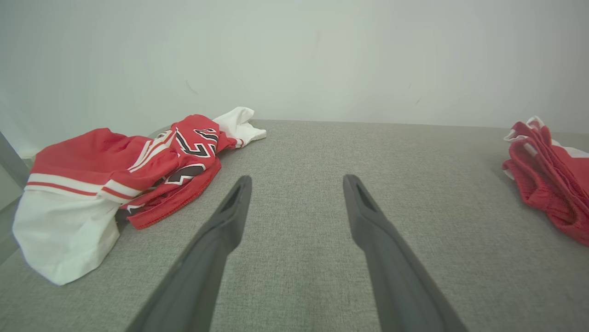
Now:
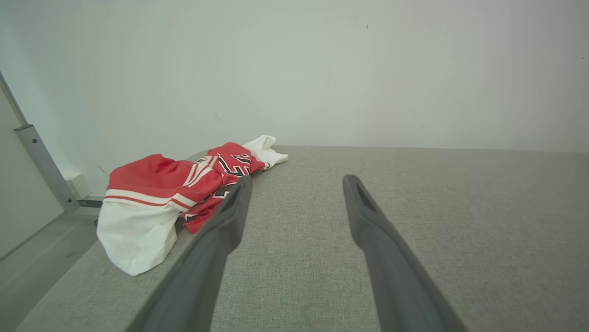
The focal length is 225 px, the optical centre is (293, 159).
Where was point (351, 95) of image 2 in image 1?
[342, 63]
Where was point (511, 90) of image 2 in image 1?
[516, 62]
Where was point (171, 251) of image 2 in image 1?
[110, 253]
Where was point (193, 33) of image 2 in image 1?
out of view
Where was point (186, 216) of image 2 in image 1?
[128, 208]
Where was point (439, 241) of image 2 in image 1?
[444, 238]
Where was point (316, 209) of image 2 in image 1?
[296, 197]
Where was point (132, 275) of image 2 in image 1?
[59, 284]
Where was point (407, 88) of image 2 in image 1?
[404, 56]
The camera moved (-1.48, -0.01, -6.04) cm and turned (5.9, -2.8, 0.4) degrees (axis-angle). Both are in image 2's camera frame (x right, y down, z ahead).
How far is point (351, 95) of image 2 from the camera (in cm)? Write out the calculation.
Same point in image 1: (342, 63)
Lens distortion: small
Corrected for the turn = (342, 63) rotated by (-5.9, 2.8, -0.4) degrees = (351, 88)
Disparity in y = 88 - 95 = -7 px, too small to triangulate
Depth ~ 59.4 cm
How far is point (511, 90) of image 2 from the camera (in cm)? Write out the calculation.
Same point in image 1: (516, 62)
Lens distortion: too large to triangulate
Depth ~ 55.8 cm
